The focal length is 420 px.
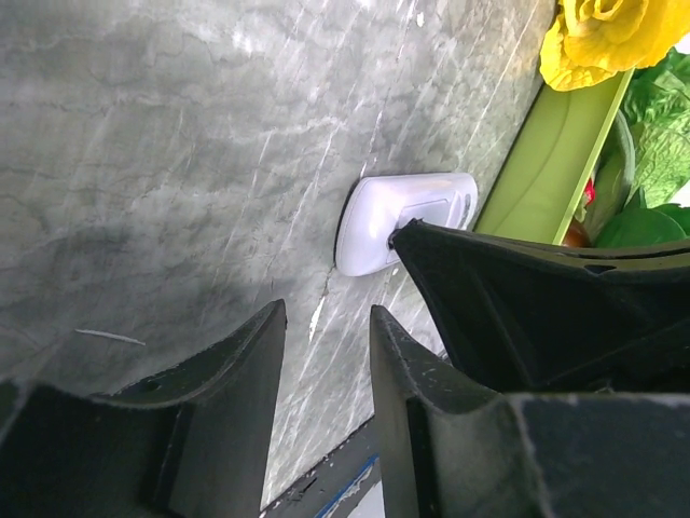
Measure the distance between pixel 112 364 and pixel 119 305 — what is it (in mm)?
17

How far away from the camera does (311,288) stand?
18.4 cm

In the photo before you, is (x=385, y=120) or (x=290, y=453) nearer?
(x=385, y=120)

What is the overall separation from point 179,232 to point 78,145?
0.034 metres

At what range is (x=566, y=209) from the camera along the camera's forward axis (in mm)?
376

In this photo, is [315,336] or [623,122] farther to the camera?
[623,122]

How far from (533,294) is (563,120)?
0.358 meters

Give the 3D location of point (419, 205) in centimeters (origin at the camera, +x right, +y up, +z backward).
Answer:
(3.7, 2.7, -20.7)

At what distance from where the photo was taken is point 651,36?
36.5cm

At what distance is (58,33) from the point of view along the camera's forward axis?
0.238 feet

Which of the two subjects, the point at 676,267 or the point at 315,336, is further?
the point at 315,336

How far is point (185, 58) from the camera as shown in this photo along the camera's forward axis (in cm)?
9.4

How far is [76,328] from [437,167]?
0.724 ft

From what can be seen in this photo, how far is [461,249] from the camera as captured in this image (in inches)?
6.28

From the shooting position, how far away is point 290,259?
0.530ft

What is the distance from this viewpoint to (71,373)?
0.099 metres

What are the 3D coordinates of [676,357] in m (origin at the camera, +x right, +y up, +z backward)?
(0.090, -0.026, -0.113)
